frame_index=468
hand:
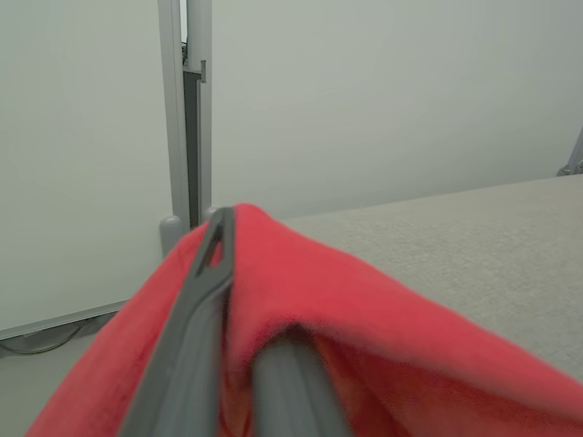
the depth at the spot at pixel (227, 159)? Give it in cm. It's 64.2 cm away.
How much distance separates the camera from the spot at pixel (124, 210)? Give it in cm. Approximately 58.9 cm.
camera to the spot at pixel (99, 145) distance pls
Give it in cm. The camera is 52.2 cm from the spot at pixel (99, 145).
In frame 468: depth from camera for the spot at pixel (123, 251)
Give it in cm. It's 62.1 cm away.
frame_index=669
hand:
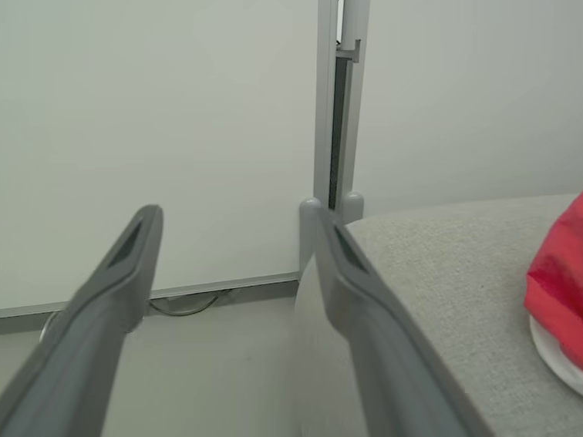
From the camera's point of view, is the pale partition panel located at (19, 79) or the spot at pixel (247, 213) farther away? The spot at pixel (247, 213) sits farther back.
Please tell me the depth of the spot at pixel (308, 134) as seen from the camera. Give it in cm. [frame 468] The spot at pixel (308, 134) sits about 69.8 cm away.
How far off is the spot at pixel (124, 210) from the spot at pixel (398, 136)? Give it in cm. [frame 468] Looks like 56.3 cm.
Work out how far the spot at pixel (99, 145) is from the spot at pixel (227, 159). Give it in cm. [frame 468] Looks like 21.1 cm.
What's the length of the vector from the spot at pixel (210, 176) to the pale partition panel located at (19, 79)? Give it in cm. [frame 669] Roughly 30.8 cm in a straight line.
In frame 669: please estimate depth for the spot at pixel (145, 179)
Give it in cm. Roughly 58.3 cm.
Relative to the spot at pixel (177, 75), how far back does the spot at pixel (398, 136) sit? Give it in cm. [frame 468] by 27.4 cm
